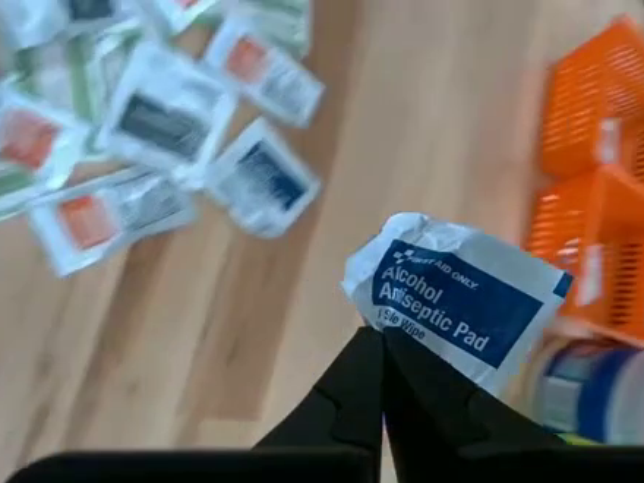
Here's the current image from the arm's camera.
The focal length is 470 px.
**Question:** Is the wipe packet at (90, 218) narrower than a width of 2 centimeters? Reply YES or NO.
**Answer:** NO

**Question:** In this wrist photo, which way must the wipe packet be shifted sideways to sit at the horizontal centre?
**Answer:** right

